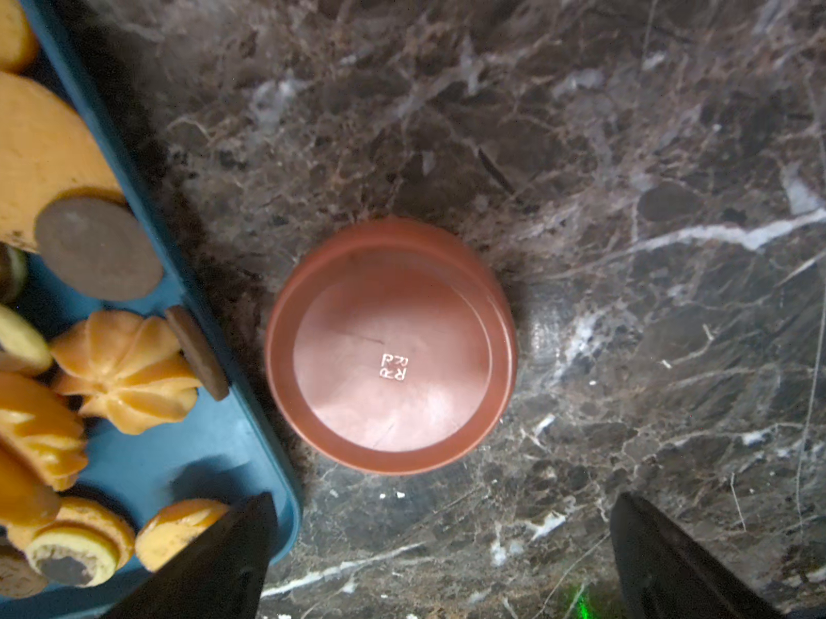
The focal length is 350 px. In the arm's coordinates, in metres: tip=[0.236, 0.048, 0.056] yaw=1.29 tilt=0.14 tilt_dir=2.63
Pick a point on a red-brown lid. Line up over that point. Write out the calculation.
Red-brown lid: at (391, 346)
Going straight down, the gripper lands at: (439, 445)
Gap right in the picture ≈ -0.015 m
Gap up in the picture ≈ 0.036 m
Picture right, in the arm's axes = (cos(yaw), sin(yaw)) = (cos(1.29), sin(1.29)) = (0.277, 0.961)
Picture up, in the arm's axes = (-sin(yaw), cos(yaw)) = (-0.961, 0.277)
Move = gap right × picture right + gap up × picture up = -0.015 × (0.277, 0.961) + 0.036 × (-0.961, 0.277) = (-0.039, -0.004) m
Goal = tip + move = (0.236, 0.048) + (-0.039, -0.004) = (0.197, 0.044) m
Length of the move = √((-0.039)² + (-0.004)²) = 0.039 m
Already lined up (within 0.02 m)? 0.039 ≥ 0.02, so no
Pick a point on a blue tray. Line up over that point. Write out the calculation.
Blue tray: at (212, 456)
Going straight down, the gripper lands at: (439, 445)
Gap right in the picture ≈ -0.090 m
Gap up in the picture ≈ -0.014 m
Picture right, in the arm's axes = (cos(yaw), sin(yaw)) = (cos(1.29), sin(1.29)) = (0.277, 0.961)
Picture up, in the arm's axes = (-sin(yaw), cos(yaw)) = (-0.961, 0.277)
Move = gap right × picture right + gap up × picture up = -0.090 × (0.277, 0.961) + (-0.014) × (-0.961, 0.277) = (-0.011, -0.090) m
Goal = tip + move = (0.236, 0.048) + (-0.011, -0.090) = (0.225, -0.042) m
Length of the move = √((-0.011)² + (-0.090)²) = 0.091 m
Already lined up (within 0.02 m)? 0.091 ≥ 0.02, so no
